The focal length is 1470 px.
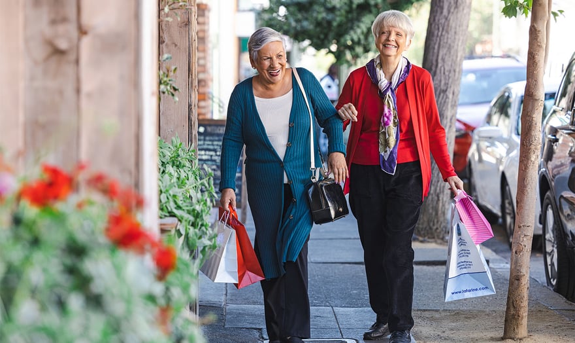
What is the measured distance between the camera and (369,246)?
8.65 m

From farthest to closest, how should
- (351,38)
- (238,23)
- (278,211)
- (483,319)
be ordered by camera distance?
(238,23), (351,38), (483,319), (278,211)

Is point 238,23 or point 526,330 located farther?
point 238,23

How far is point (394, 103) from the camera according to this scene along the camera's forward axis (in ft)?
27.0

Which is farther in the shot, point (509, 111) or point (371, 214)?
point (509, 111)

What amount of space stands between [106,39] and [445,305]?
644cm

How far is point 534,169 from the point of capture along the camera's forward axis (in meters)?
8.43

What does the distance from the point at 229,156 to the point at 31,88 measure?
376 cm

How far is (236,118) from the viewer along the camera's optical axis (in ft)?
26.2

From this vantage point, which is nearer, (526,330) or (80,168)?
(80,168)

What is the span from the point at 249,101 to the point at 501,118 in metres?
8.98

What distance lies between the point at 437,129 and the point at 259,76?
3.79 ft

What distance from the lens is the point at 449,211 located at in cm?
1670

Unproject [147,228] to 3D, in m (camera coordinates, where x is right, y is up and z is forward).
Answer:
(-0.42, -0.17, 4.45)

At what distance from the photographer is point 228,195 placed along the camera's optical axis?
7957mm

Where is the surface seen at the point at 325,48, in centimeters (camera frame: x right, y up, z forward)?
(76, 247, 2958)

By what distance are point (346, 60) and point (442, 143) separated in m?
21.2

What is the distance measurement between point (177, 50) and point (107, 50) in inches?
168

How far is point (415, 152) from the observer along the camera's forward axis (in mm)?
8324

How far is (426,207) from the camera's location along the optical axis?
14971mm

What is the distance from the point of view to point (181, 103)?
869 cm

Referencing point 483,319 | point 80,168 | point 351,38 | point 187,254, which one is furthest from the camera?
point 351,38

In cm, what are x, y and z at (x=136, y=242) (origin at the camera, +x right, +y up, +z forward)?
(-37, -17, 357)
